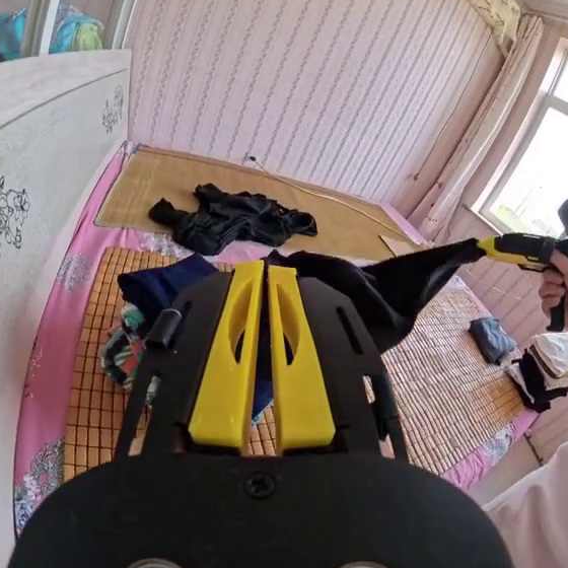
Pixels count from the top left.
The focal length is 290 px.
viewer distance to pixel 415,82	2.030 meters
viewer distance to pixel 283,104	1.944 meters
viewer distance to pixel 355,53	1.758 meters
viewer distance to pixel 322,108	2.039 meters
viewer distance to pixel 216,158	2.095 meters
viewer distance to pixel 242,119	1.935 meters
